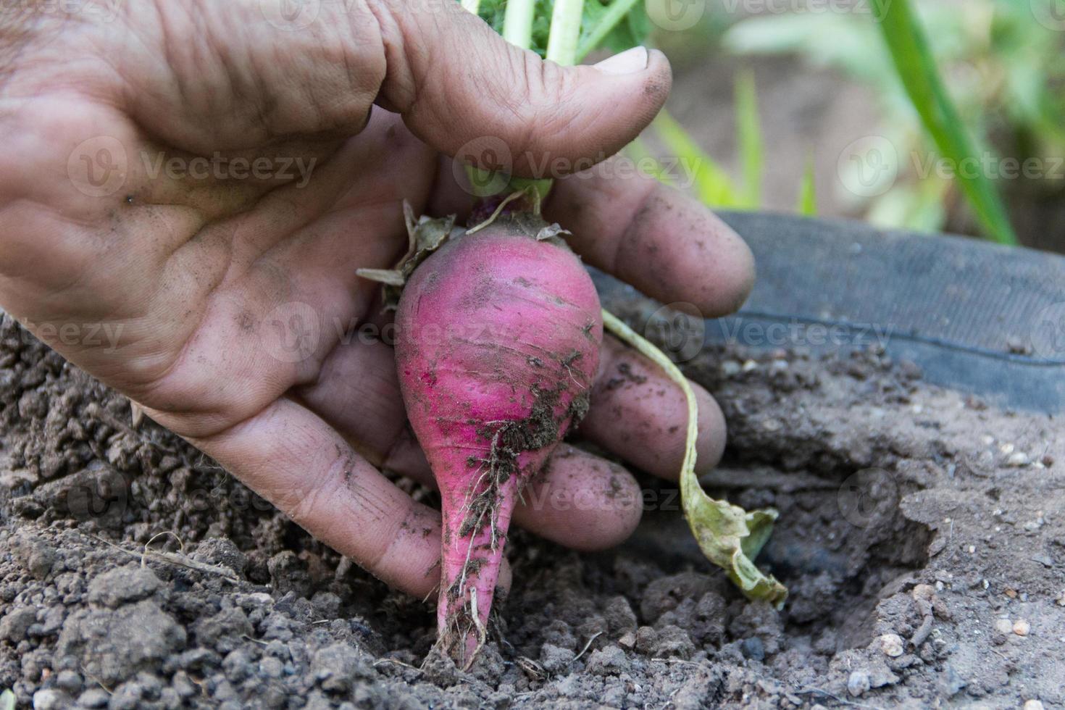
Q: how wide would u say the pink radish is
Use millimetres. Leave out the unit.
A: 39
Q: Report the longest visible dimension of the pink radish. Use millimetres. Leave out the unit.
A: 93
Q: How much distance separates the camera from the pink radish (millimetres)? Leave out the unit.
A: 263
